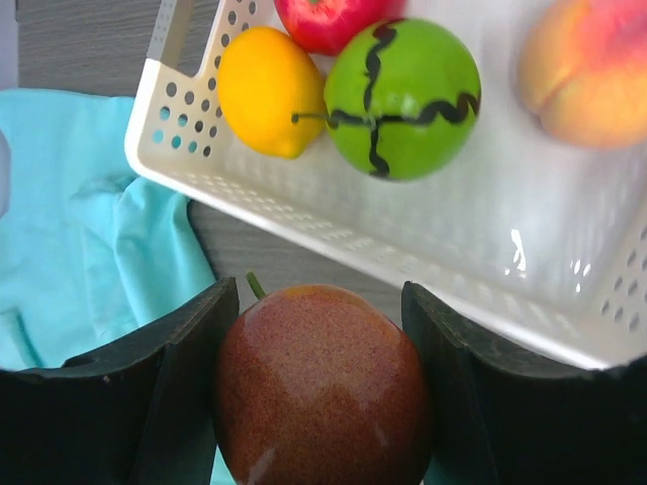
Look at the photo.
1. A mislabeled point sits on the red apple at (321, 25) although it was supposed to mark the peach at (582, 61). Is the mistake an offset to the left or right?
left
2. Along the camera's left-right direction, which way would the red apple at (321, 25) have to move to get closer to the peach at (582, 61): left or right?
right
